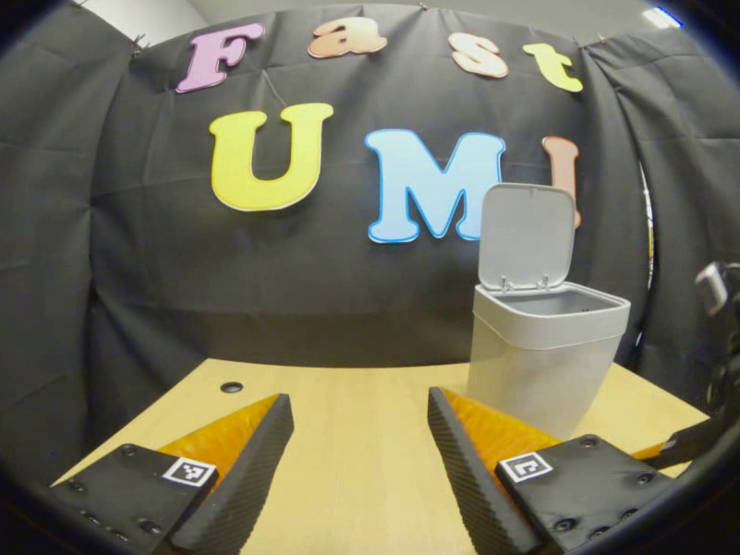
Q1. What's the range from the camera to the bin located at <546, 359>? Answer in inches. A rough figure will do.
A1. around 13 in

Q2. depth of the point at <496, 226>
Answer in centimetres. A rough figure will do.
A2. around 49 cm

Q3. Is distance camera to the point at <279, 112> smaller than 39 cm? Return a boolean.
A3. false

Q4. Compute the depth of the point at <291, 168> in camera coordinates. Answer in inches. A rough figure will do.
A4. around 27 in

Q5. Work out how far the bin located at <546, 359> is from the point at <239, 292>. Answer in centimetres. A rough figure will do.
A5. around 72 cm

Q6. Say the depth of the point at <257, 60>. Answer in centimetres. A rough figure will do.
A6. around 62 cm

